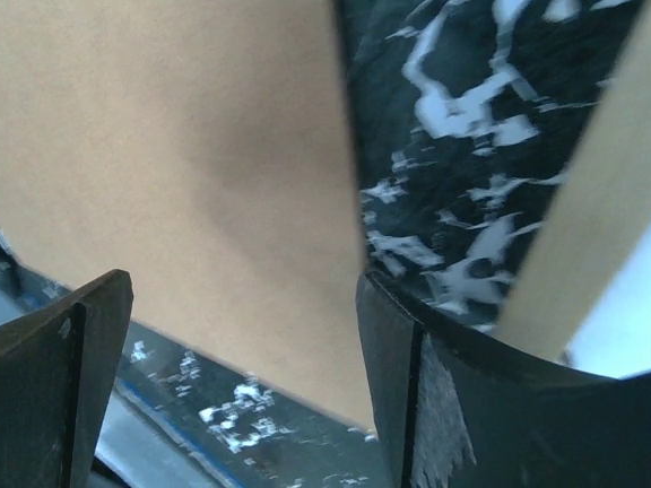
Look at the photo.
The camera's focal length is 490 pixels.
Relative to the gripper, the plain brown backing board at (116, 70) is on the left.
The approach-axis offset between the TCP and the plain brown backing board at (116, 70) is 2.5 inches.
